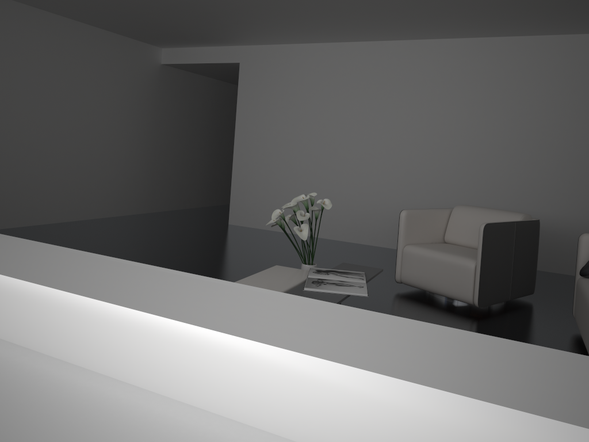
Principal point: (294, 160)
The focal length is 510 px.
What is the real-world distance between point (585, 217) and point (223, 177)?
19.8 feet

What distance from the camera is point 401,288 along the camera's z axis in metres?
4.23

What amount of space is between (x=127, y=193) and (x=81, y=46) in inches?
83.4

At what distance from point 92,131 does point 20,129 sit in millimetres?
1006

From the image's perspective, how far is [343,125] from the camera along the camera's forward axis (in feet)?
20.9

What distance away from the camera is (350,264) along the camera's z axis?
11.6ft

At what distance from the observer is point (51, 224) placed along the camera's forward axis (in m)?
6.07

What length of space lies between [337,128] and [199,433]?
6.13 meters

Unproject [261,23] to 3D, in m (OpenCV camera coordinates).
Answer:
(-0.37, -1.55, 5.74)

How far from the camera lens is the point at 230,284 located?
724 millimetres

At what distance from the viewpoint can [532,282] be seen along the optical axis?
4103 millimetres

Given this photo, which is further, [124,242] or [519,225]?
[124,242]

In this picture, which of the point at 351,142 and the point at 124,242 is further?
the point at 351,142

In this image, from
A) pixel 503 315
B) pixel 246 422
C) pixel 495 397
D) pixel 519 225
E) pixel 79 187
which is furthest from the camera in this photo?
pixel 79 187

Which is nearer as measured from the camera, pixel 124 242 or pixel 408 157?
pixel 124 242

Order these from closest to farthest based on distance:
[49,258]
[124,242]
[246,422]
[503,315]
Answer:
[246,422]
[49,258]
[503,315]
[124,242]

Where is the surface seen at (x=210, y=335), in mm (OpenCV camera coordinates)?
(-62, 129, 373)

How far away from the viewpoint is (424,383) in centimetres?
31

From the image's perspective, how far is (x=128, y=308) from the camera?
41 cm

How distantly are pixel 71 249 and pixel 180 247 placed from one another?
14.8ft

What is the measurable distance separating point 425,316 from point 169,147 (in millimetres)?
5484

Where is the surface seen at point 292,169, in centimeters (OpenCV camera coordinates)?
(-3, 12, 668)

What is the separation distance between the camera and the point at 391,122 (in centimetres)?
611
